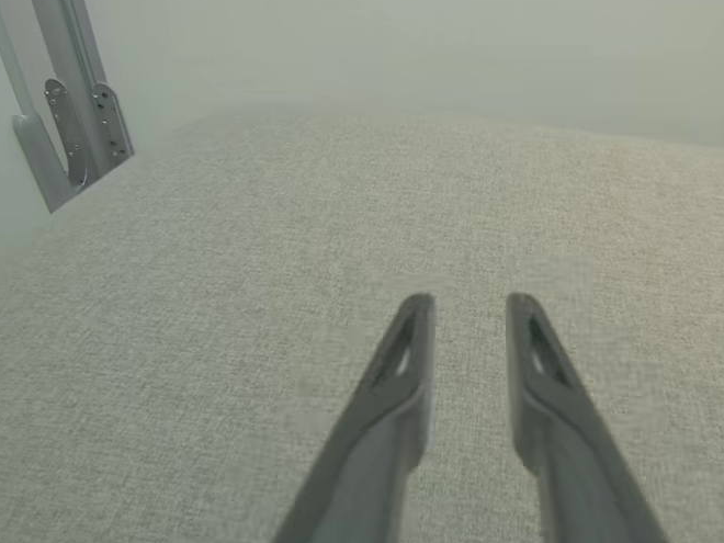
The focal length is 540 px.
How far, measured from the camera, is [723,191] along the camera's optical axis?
1.098ft

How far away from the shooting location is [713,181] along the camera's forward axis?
34.8cm

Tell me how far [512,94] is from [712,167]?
39.6 centimetres

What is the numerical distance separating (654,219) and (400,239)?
0.16 m

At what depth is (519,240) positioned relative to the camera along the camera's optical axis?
0.952ft

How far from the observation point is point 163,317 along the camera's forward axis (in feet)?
0.86

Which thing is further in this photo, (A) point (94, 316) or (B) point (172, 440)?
(A) point (94, 316)

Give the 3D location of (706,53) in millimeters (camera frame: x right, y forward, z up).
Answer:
(444, 630, 286)

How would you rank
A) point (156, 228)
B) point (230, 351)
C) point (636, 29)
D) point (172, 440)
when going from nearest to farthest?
point (172, 440) → point (230, 351) → point (156, 228) → point (636, 29)

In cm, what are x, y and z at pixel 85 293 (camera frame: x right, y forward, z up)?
(-13.3, 28.2, -1.1)

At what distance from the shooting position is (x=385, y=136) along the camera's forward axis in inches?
16.36

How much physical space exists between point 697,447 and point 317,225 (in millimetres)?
218

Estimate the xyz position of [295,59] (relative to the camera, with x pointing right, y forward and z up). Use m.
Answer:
(-0.089, 0.774, 0.295)

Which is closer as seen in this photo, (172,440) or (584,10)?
(172,440)

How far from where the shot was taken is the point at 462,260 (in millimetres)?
278

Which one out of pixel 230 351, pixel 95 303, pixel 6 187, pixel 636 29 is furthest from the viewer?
pixel 6 187

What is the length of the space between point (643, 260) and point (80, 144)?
35.28 inches

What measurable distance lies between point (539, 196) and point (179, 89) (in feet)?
2.21

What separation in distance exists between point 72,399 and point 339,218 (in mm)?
156

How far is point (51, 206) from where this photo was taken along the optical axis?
81.7cm

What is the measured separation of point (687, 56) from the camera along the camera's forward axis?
638mm

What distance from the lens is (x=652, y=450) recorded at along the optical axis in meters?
0.19

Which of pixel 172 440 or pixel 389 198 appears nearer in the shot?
pixel 172 440
